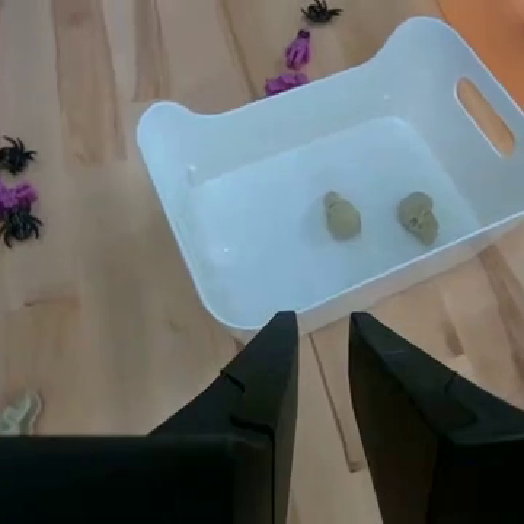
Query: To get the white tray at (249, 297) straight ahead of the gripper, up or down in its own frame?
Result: down
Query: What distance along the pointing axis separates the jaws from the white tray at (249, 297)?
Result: about 16.7 cm
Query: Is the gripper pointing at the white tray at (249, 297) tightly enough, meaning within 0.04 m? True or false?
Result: false
